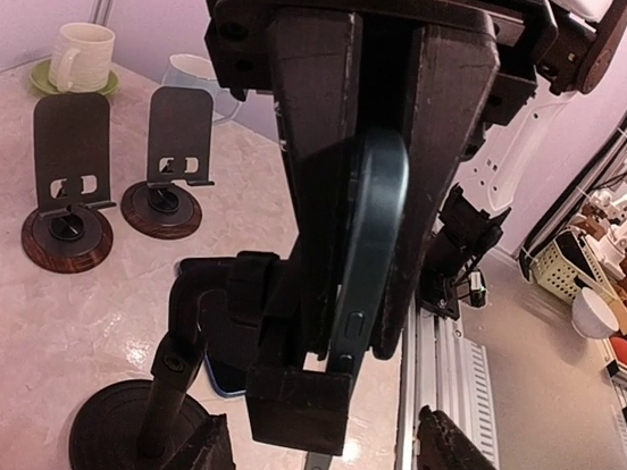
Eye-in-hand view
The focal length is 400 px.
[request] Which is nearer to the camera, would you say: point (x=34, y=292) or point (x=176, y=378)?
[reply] Point (x=176, y=378).
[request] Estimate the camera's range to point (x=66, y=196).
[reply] 292 mm.
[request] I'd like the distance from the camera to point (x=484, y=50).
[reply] 79 mm.
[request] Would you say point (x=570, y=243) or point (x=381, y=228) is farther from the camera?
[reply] Point (x=570, y=243).
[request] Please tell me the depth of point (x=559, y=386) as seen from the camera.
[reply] 512 mm.
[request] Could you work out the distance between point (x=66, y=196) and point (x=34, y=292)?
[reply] 86 mm.
